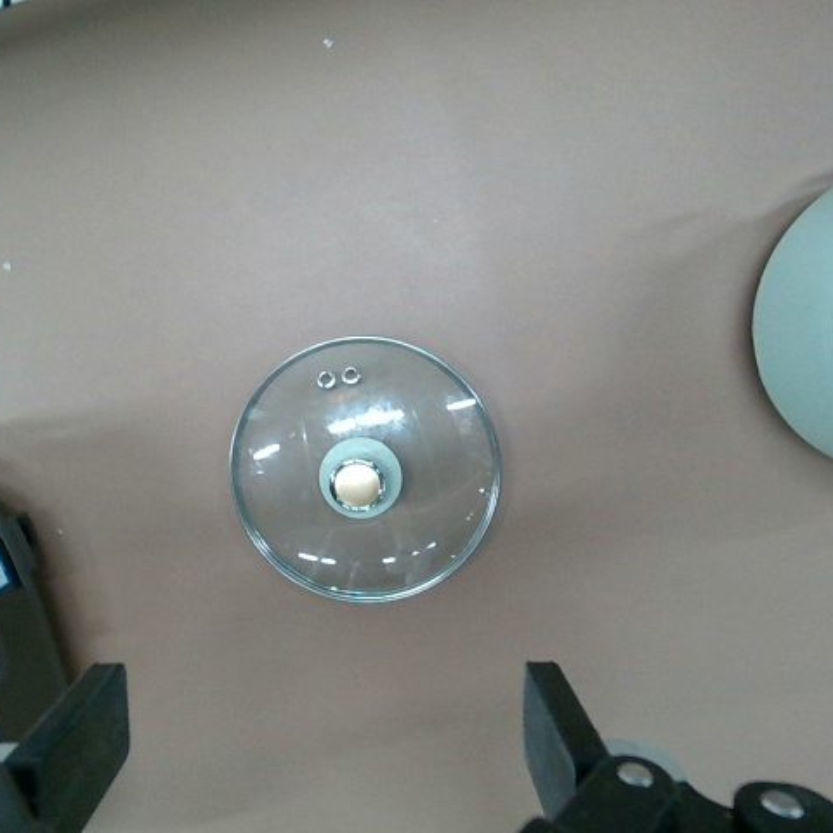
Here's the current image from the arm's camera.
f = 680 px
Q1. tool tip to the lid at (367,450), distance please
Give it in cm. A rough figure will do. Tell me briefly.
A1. The straight-line distance between the gripper tips and the lid at (367,450) is 40cm.

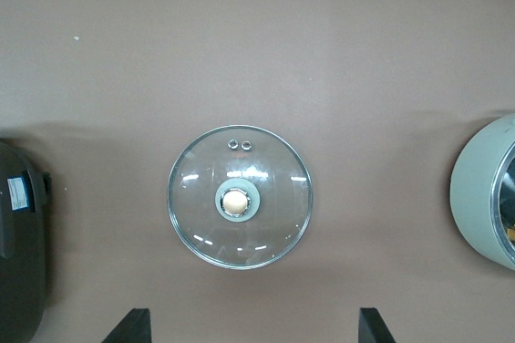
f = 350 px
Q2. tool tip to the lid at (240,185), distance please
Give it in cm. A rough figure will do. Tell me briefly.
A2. The straight-line distance between the gripper tips and the lid at (240,185) is 40cm.

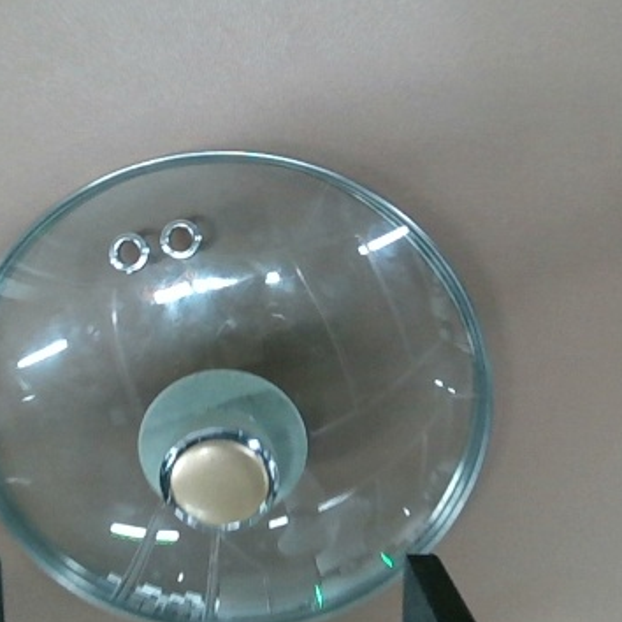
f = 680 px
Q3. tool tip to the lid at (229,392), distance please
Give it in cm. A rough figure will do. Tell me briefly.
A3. The straight-line distance between the gripper tips and the lid at (229,392) is 12cm.

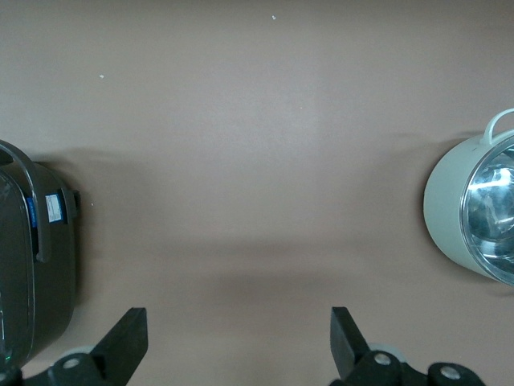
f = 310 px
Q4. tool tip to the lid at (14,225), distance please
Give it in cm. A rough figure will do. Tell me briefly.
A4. The straight-line distance between the gripper tips and the lid at (14,225) is 45cm.

